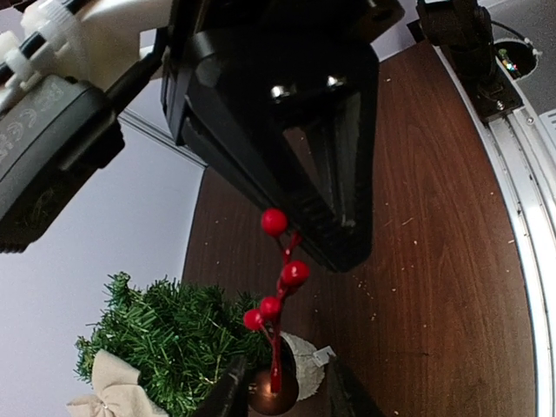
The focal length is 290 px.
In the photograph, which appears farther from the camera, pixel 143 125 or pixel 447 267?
pixel 143 125

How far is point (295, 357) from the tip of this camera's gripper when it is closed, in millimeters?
243

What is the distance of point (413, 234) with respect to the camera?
34.6 centimetres

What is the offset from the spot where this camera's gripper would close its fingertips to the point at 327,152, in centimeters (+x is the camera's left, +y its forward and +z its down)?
(-1.5, 1.4, -7.7)

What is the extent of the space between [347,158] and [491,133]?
34.0 centimetres

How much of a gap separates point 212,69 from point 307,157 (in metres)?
0.493

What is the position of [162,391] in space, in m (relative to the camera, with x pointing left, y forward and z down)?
(0.097, 0.191, 0.138)

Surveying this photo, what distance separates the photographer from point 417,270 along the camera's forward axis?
1.061 feet

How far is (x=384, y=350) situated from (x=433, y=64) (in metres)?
0.458

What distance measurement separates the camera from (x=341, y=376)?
77 millimetres

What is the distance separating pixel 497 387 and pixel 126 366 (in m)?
0.342

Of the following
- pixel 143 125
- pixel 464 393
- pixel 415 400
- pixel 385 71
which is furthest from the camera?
pixel 143 125

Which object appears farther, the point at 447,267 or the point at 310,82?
the point at 447,267

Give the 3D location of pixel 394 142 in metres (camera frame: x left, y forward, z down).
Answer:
(-0.169, 0.419, -0.117)

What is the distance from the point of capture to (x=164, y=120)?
773mm

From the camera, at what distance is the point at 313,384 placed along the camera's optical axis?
0.330 metres

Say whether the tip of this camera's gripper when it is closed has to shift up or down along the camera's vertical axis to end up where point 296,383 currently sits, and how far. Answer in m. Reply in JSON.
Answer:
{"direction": "down", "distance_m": 0.089}

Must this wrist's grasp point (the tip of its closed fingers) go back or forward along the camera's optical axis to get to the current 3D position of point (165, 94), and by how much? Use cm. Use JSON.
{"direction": "forward", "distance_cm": 1.8}

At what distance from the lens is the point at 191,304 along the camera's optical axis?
0.832 feet

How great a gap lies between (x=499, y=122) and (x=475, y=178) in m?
0.092

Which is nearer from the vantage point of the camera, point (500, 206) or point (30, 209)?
point (30, 209)

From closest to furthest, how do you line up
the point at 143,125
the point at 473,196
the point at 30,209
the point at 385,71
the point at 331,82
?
the point at 30,209 < the point at 331,82 < the point at 473,196 < the point at 385,71 < the point at 143,125

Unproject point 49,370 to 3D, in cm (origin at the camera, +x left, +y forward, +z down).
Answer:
(49.9, 42.2, 32.3)

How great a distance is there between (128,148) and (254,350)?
2.359 ft

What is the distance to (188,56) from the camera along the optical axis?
7.1cm

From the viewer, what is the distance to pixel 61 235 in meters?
0.537

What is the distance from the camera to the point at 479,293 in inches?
10.22
